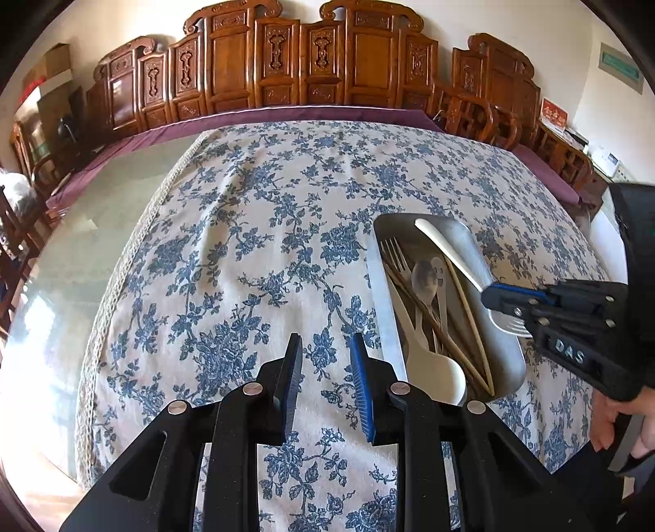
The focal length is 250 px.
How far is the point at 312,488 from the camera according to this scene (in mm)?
152

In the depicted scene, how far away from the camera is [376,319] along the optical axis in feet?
0.812

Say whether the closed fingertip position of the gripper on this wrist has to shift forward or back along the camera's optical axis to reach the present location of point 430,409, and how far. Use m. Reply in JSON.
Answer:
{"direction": "back", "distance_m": 0.065}

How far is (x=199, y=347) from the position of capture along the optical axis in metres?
0.220

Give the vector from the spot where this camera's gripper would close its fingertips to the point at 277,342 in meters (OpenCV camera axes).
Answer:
(-0.047, 0.026, 0.099)

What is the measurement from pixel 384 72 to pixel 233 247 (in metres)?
1.221

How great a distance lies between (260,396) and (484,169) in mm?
652

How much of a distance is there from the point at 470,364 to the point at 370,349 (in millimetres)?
103

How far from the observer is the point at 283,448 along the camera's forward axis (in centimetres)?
17.2

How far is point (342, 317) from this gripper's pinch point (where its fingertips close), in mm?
119

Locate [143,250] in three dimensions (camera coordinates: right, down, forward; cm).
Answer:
(-26.4, -4.0, 29.0)

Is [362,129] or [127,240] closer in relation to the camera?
[127,240]

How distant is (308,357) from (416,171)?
393 mm

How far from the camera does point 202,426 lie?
0.065 m

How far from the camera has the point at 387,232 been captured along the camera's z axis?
0.274 metres

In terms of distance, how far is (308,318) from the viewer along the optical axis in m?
0.246

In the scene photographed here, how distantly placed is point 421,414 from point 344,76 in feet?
4.389

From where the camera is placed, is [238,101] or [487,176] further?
[238,101]

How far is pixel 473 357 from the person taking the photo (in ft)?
0.726

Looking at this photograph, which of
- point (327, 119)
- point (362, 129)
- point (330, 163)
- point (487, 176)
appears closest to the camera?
point (330, 163)

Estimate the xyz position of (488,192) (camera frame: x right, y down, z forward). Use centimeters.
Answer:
(33.0, -17.6, 41.8)

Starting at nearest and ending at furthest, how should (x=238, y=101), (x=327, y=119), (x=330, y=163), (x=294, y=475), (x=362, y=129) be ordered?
(x=294, y=475), (x=330, y=163), (x=362, y=129), (x=327, y=119), (x=238, y=101)

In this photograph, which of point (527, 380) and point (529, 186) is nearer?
point (527, 380)

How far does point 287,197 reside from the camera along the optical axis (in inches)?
14.04

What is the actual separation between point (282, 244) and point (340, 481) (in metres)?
0.261

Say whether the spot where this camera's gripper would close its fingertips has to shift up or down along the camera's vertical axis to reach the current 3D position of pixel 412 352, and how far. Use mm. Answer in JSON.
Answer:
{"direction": "down", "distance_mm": 30}

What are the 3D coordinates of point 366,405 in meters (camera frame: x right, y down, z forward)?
(0.013, 0.043, 0.076)
